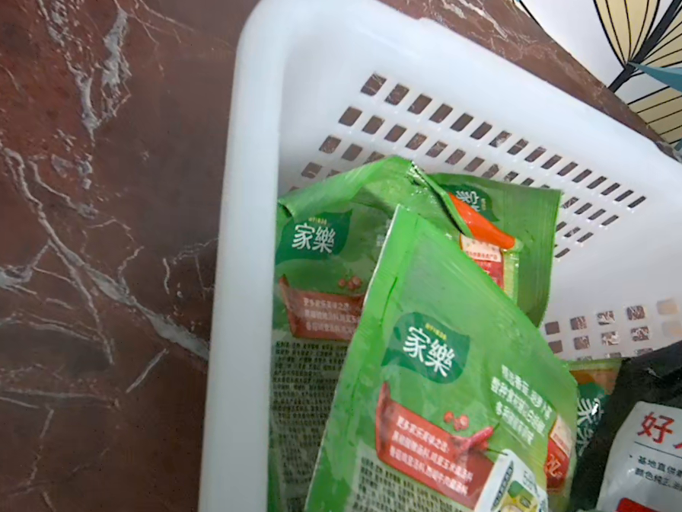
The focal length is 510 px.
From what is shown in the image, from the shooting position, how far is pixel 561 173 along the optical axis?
0.752 feet

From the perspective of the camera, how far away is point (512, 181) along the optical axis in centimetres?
22.5

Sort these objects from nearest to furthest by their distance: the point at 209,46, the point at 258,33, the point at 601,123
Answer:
the point at 258,33 < the point at 601,123 < the point at 209,46

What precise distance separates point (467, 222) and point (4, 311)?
0.175m

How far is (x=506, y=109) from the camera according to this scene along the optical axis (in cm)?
19.7

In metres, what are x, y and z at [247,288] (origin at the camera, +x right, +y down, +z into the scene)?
(-0.021, 0.007, 0.108)

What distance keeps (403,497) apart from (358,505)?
1.5 centimetres

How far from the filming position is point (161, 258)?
207 millimetres

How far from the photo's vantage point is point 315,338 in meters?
0.174

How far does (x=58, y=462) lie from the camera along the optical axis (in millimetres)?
164

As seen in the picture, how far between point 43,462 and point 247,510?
10.9cm

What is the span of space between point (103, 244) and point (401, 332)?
122 millimetres

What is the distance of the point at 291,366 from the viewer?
0.166m

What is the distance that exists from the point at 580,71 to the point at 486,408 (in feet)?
1.343

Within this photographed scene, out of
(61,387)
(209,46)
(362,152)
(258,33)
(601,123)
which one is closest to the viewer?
(258,33)

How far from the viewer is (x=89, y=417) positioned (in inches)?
6.83

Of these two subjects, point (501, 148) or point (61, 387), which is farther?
point (501, 148)

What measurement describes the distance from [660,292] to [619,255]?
2.4 cm

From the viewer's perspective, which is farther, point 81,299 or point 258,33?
point 81,299

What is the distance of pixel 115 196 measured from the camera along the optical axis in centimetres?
20.4

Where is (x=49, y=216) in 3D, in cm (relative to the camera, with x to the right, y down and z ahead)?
(-11.3, -1.4, 18.6)

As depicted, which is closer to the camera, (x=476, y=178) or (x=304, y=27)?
(x=304, y=27)

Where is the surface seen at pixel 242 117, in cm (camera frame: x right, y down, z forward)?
(-2.5, -3.1, 12.3)
